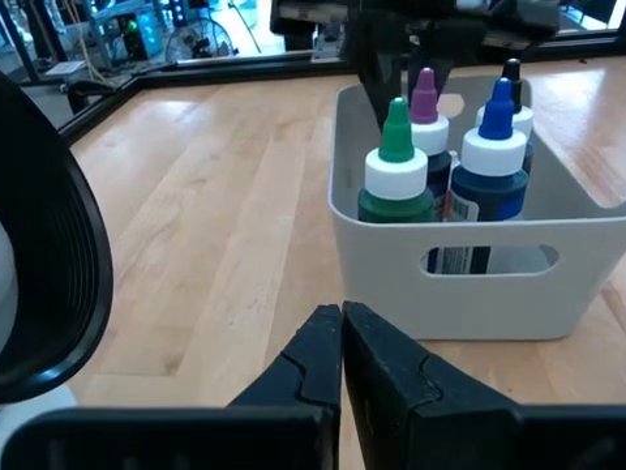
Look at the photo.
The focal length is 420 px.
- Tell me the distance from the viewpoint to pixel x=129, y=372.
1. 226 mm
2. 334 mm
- 1
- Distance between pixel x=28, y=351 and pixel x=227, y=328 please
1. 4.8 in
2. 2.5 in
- 1
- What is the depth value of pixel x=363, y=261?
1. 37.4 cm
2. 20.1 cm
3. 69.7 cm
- 2
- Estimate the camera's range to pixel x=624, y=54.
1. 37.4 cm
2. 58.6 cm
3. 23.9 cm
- 2
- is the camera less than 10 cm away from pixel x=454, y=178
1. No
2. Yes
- 1
